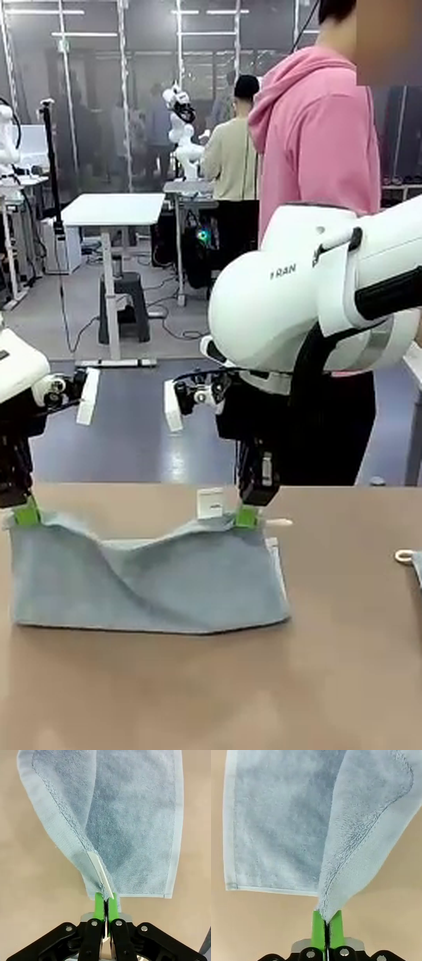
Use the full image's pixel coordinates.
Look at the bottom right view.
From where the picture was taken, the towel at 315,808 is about 29.3 cm away.
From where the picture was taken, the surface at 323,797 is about 28.9 cm away.
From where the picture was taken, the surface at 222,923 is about 34.5 cm away.
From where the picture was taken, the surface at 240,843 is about 31.4 cm away.
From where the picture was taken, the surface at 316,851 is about 30.4 cm away.
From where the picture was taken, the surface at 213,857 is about 32.4 cm away.
